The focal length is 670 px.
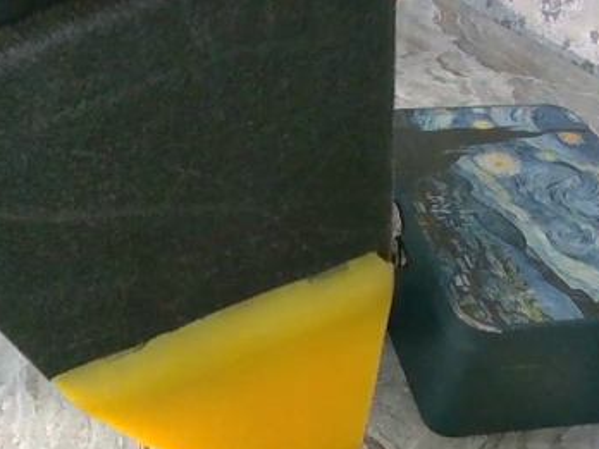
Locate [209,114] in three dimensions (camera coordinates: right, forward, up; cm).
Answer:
(-0.7, 5.4, 0.9)

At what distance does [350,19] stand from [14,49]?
0.025 meters

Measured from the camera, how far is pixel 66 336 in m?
0.061

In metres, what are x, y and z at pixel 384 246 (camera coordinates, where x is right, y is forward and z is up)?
(0.008, 0.067, -0.002)

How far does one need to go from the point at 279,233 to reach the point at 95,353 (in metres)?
0.021

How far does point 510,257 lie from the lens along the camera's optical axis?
0.296 m

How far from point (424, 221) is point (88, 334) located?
26.3 centimetres

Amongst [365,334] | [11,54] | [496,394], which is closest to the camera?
[11,54]

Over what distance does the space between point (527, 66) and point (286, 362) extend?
0.630m

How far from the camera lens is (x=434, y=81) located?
23.69 inches

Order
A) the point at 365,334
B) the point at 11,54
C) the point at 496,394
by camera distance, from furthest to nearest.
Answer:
the point at 496,394, the point at 365,334, the point at 11,54

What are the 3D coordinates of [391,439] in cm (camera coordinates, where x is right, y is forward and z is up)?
(4.1, 30.3, -9.8)

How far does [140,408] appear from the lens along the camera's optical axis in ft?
0.217

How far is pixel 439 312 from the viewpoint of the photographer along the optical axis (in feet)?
0.928

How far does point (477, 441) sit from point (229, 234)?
0.279 m

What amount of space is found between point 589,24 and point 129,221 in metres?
0.696

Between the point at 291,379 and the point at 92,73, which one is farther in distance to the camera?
the point at 291,379

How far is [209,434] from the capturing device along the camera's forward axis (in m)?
0.073

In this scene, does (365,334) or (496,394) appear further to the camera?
(496,394)

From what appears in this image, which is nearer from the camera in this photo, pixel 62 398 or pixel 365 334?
pixel 365 334

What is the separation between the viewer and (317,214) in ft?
0.205

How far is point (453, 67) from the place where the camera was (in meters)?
0.627

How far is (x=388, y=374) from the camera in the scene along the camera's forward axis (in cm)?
33.4
